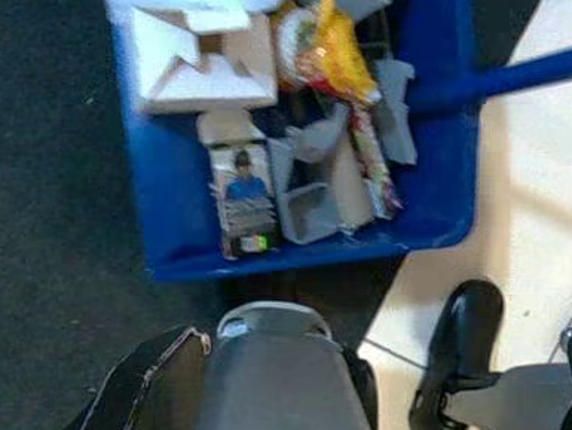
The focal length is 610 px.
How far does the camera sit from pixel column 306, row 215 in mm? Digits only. 613
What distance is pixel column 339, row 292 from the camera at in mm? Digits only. 659
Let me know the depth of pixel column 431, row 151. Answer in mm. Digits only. 596
